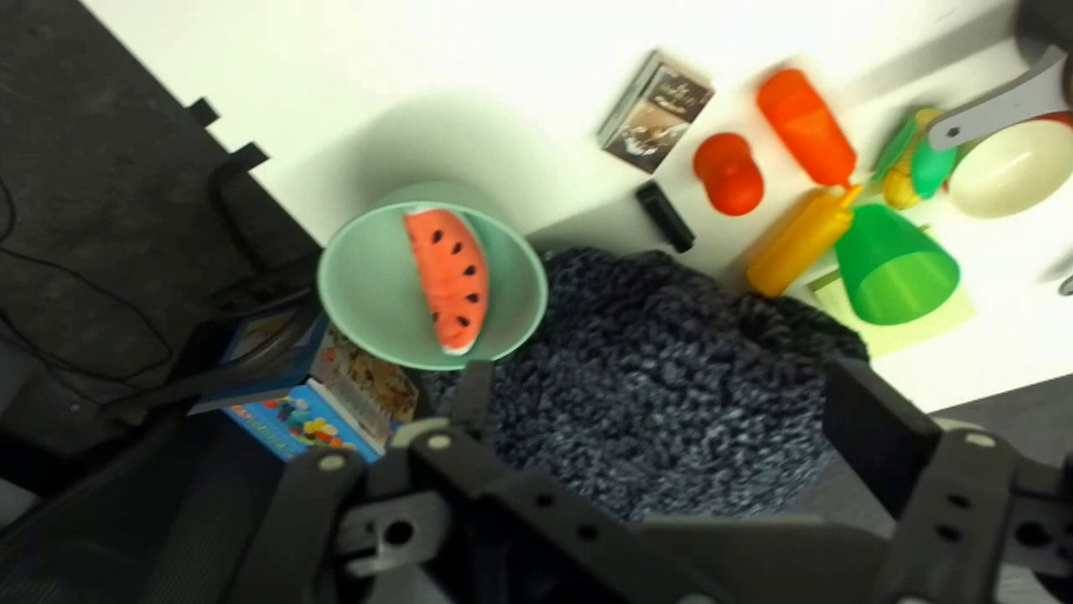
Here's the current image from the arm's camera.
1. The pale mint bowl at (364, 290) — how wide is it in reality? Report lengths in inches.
5.8 in
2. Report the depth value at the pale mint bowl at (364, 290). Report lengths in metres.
0.491 m
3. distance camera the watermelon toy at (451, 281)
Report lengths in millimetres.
484 mm
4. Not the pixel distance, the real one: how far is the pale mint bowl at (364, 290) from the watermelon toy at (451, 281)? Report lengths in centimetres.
7.1 cm
